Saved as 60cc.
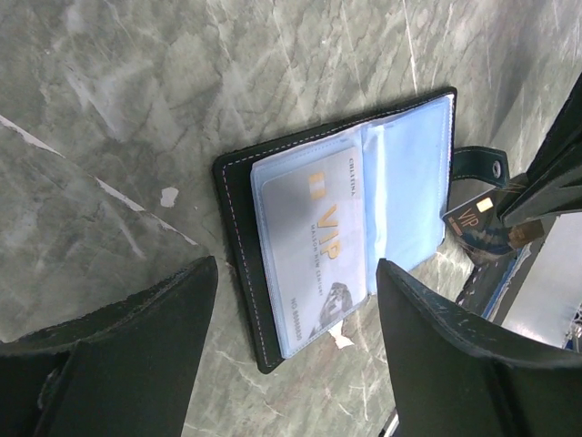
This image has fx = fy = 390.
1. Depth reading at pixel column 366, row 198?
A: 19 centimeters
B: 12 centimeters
A
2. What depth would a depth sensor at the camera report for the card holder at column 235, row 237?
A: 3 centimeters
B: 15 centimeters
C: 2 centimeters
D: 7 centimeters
B
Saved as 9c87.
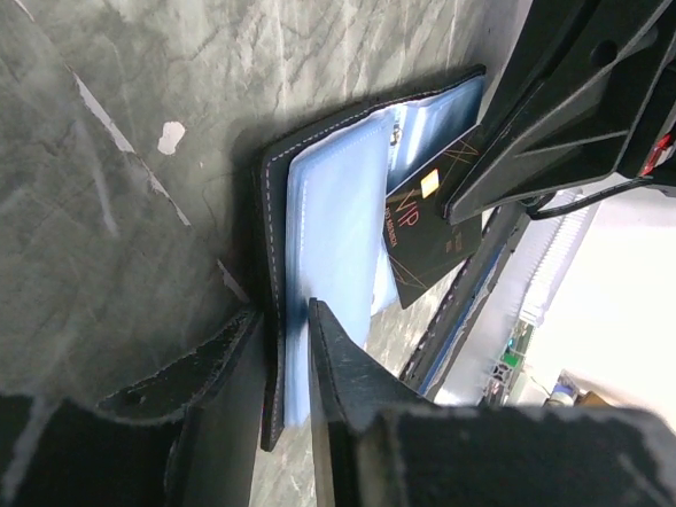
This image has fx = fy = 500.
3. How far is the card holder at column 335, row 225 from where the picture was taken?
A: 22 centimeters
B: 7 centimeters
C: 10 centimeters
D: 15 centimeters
D
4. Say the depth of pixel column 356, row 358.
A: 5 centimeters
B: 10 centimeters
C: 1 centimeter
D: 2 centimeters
B
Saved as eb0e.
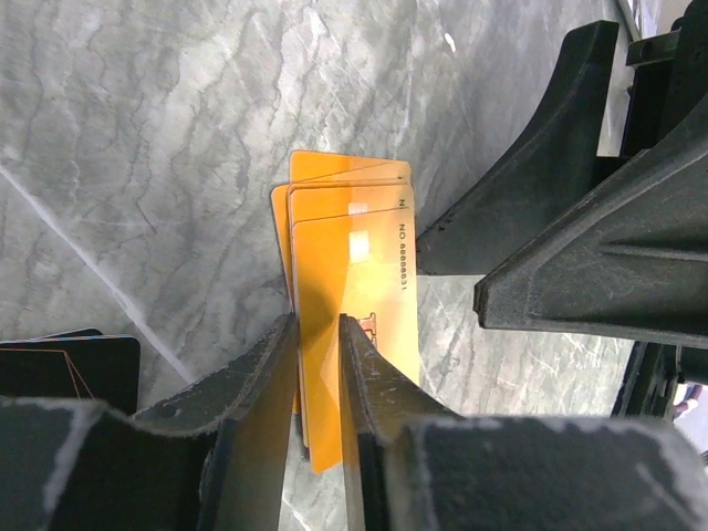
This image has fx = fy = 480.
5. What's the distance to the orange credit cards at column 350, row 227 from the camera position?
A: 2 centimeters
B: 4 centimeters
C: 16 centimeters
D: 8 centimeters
C
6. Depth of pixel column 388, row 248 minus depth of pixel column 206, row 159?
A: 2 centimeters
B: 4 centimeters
B
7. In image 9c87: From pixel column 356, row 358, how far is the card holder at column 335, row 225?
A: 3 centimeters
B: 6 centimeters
B
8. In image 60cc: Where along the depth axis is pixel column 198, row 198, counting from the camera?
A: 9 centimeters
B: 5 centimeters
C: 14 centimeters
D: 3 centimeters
C
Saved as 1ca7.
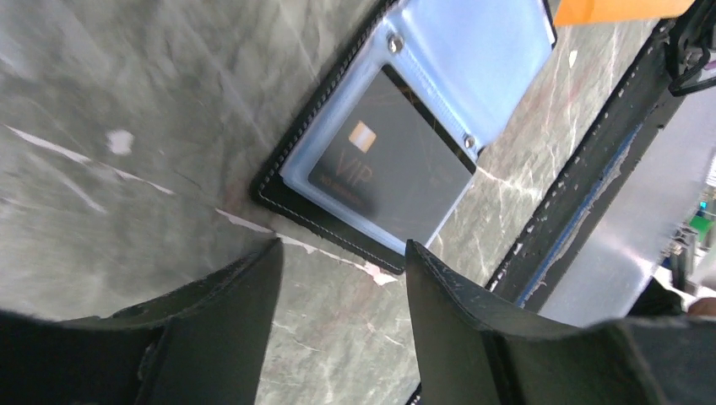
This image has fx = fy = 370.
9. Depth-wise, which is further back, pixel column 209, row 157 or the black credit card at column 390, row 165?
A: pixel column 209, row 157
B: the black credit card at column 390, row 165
B
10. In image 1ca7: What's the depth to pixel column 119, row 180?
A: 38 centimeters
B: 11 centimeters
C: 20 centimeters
B
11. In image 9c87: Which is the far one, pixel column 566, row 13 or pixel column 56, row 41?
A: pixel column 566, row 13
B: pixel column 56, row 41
A
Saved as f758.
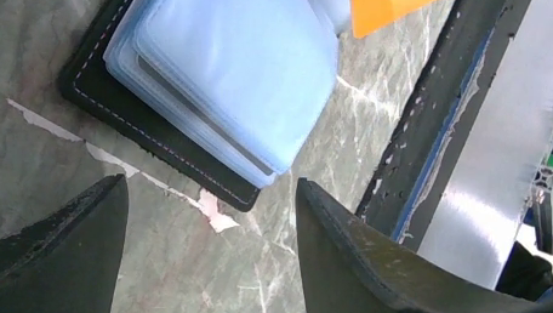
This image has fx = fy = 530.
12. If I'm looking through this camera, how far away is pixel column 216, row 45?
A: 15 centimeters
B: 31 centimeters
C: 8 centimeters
A
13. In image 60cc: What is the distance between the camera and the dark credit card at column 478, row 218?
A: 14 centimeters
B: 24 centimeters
B
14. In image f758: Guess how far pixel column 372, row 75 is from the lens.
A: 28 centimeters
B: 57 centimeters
A
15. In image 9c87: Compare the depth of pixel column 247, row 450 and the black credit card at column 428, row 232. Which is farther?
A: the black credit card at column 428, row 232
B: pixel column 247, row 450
A
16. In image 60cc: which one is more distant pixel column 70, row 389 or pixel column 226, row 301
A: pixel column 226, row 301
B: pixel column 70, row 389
A
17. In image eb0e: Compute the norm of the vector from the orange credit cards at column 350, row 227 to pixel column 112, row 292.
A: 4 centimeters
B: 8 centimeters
B
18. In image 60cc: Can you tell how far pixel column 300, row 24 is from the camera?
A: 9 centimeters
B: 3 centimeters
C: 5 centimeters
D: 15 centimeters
D
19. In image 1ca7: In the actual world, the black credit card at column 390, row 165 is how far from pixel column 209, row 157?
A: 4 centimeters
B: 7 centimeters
B
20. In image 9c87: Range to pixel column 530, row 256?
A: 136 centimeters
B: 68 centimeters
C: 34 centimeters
B
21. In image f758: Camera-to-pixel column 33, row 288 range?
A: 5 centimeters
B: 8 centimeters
B
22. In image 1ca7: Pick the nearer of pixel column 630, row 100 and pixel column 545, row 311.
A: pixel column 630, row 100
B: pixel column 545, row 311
A
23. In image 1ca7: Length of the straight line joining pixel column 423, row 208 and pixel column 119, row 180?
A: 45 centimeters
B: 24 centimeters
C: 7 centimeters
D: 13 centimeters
D
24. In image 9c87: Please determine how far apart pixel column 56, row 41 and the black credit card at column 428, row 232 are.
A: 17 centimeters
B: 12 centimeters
A
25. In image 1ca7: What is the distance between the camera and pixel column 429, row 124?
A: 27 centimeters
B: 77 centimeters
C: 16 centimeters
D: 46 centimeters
C
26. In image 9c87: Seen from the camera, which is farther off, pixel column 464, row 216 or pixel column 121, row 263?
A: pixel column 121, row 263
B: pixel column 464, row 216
B
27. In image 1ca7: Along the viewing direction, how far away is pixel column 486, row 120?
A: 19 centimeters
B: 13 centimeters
A
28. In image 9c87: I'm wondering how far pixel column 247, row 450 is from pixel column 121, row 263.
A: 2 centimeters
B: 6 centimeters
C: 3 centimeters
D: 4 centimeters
B
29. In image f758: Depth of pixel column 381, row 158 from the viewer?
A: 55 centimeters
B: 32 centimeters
B
